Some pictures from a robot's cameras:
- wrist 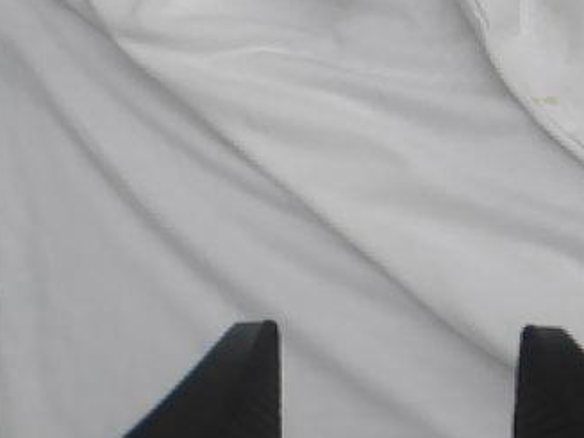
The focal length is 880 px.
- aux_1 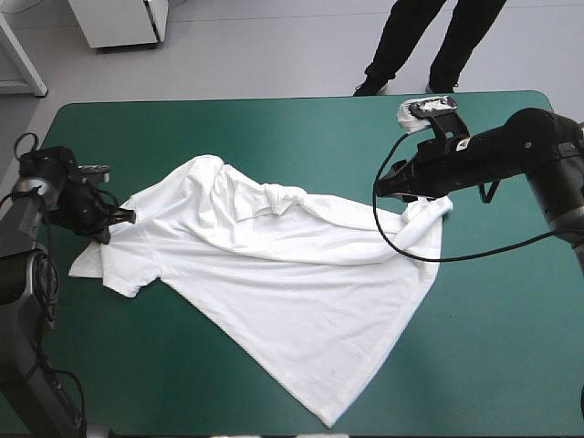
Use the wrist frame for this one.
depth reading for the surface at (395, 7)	0.389 m
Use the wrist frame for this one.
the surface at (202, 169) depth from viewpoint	0.416 m
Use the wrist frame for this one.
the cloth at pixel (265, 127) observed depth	0.396 m
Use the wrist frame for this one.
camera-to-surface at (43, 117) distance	0.459 m
